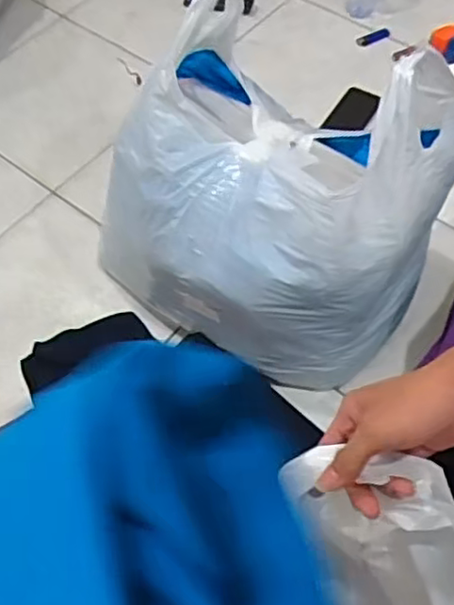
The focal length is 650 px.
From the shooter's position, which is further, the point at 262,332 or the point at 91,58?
the point at 91,58

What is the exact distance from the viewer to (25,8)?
1.46m

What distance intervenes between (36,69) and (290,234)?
0.83 m

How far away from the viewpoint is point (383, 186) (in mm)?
724

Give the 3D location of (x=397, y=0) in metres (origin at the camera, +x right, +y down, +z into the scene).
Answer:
(0.376, -0.671, 1.467)

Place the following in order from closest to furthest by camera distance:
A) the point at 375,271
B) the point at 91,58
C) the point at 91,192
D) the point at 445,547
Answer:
the point at 445,547
the point at 375,271
the point at 91,192
the point at 91,58

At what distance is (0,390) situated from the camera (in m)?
1.01

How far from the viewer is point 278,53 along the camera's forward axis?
1.38 m

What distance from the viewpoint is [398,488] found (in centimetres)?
48.3

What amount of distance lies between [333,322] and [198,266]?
192 mm

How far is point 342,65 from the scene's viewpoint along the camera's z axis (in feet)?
4.56

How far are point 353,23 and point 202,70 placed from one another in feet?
2.17

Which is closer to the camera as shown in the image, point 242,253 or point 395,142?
point 395,142

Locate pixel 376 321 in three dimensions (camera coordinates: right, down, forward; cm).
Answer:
(20.6, 2.6, 91.5)

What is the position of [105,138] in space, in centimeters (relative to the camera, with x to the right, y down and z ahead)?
(-24.1, -32.2, 127.5)

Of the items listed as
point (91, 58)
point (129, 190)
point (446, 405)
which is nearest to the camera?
point (446, 405)

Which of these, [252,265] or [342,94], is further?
[342,94]

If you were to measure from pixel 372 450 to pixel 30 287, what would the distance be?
2.550ft

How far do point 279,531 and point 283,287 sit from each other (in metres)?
0.63

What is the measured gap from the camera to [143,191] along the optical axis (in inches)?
33.83

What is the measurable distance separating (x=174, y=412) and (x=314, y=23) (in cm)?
142.6

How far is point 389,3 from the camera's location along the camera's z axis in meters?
1.46

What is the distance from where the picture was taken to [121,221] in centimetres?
92.4
